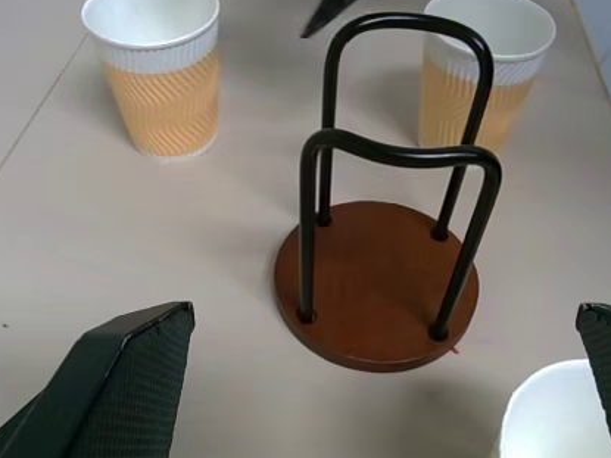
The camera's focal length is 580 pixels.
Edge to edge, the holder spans 0.071 m.
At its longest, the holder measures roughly 0.154 m.
